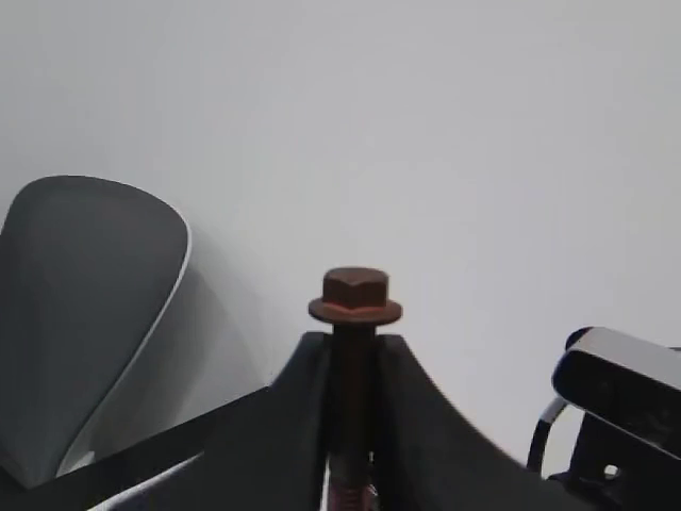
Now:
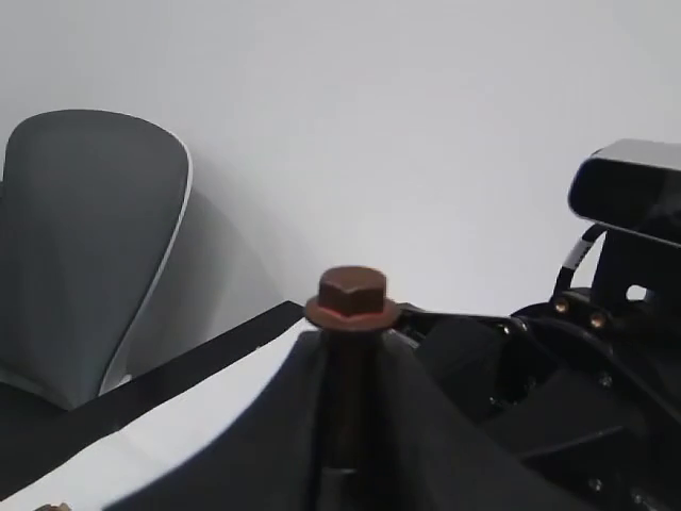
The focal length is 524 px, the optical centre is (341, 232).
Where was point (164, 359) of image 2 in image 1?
[130, 438]
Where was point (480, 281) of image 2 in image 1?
[464, 390]
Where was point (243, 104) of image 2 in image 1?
[247, 190]
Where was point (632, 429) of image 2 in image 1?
out of view
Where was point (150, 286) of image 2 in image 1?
[130, 363]
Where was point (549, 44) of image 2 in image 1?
[541, 169]
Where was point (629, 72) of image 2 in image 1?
[615, 203]
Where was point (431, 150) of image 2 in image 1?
[424, 254]
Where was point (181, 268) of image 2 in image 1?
[163, 344]
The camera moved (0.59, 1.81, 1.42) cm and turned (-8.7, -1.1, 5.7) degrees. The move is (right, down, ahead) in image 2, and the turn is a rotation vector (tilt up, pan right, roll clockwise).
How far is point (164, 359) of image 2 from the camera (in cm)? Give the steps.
In image 1: (130, 438)
Lens distortion: small
Without the rotation = (130, 438) rotated by (8.7, 1.1, -5.7) degrees = (168, 368)
Shift in y = 368 − 359 = 9 px, too small to triangulate
Estimated depth ≈ 108.0 cm
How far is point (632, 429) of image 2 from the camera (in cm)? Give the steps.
In image 1: out of view, so can't triangulate
Estimated depth ≈ 12.1 cm
